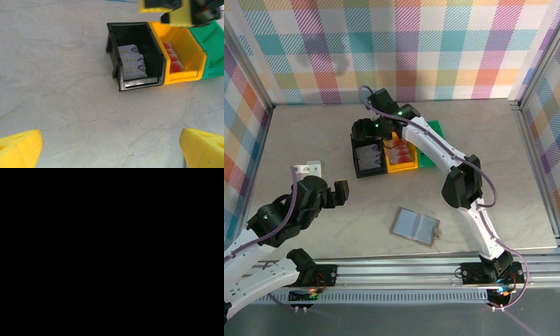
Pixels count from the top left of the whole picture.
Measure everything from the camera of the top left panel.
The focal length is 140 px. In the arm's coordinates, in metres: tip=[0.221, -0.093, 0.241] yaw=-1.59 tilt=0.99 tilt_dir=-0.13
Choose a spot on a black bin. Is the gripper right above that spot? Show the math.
Black bin: pixel (113, 52)
Going straight down, the gripper lands at: (92, 155)
Gap right in the picture ≈ 0.036 m
Gap up in the picture ≈ 0.225 m
Picture right, in the arm's axes = (cos(yaw), sin(yaw)) = (cos(-1.59), sin(-1.59)) = (-0.019, -1.000)
Picture up, in the arm's axes = (-sin(yaw), cos(yaw)) = (1.000, -0.019)
Move = gap right × picture right + gap up × picture up = 0.036 × (-0.019, -1.000) + 0.225 × (1.000, -0.019) = (0.224, -0.040) m
Target = tip + move = (0.221, -0.093) + (0.224, -0.040) = (0.445, -0.133) m
Length of the move = √(0.224² + (-0.040)²) = 0.228 m
Lined up (within 0.02 m)? 0.228 ≥ 0.02, so no
